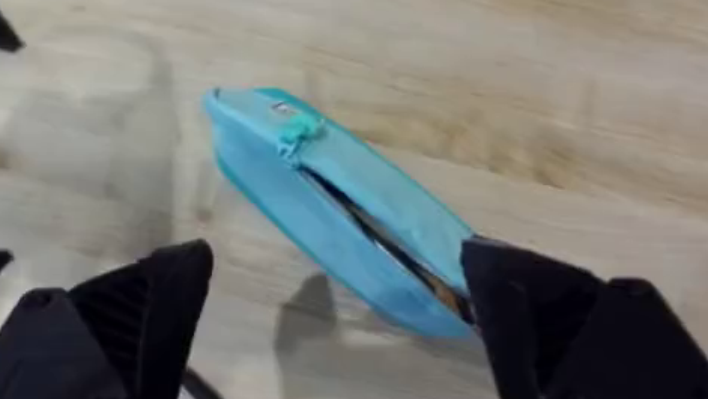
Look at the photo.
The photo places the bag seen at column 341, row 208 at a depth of 314 millimeters.
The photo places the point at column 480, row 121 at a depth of 417 millimeters.
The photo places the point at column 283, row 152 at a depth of 314 millimeters.
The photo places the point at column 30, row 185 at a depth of 415 millimeters.
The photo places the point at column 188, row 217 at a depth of 407 millimeters.
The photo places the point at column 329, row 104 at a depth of 423 millimeters.
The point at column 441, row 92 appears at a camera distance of 423 millimeters.
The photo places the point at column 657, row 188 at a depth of 403 millimeters.
